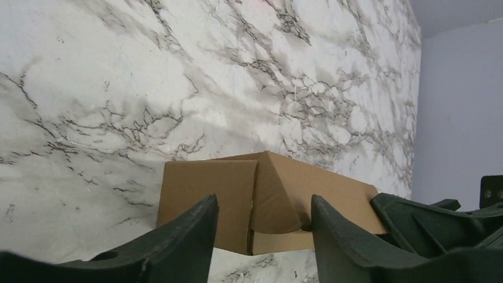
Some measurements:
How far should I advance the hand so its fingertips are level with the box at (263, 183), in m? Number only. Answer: 0.012
